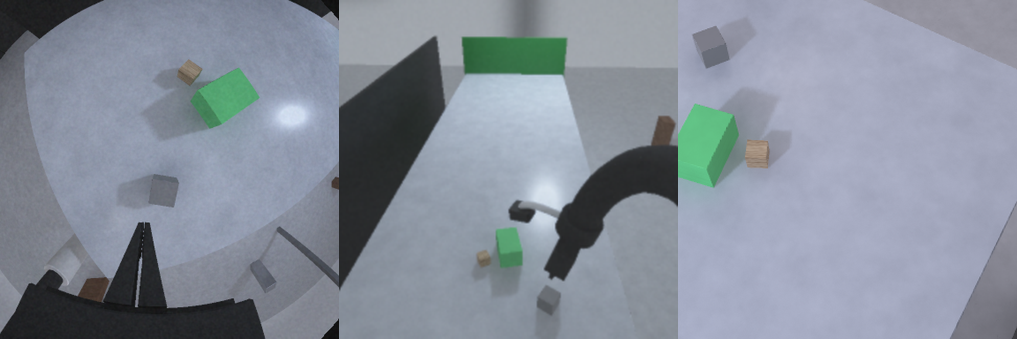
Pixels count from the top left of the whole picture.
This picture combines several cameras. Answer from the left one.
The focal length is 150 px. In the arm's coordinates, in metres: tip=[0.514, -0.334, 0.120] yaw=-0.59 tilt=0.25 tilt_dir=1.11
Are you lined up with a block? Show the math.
Block: at (224, 98)
Where the gripper would land: (150, 196)
Offset right in the image ≈ 0.101 m
Offset up in the image ≈ 0.141 m
Image right, in the arm's axes = (cos(yaw), sin(yaw)) = (cos(-0.59), sin(-0.59)) = (0.831, -0.556)
Image up, in the arm's axes = (-sin(yaw), cos(yaw)) = (0.556, 0.831)
Move = offset right * image right + offset up * image up = 0.101 * (0.831, -0.556) + 0.141 * (0.556, 0.831) = (0.162, 0.061) m
New position = tip + move = (0.514, -0.334) + (0.162, 0.061) = (0.676, -0.273) m
Distance to move = sqrt(0.162^2 + 0.061^2) = 0.173 m
Lined up (within 0.02 m)? 0.173 >= 0.02, so no
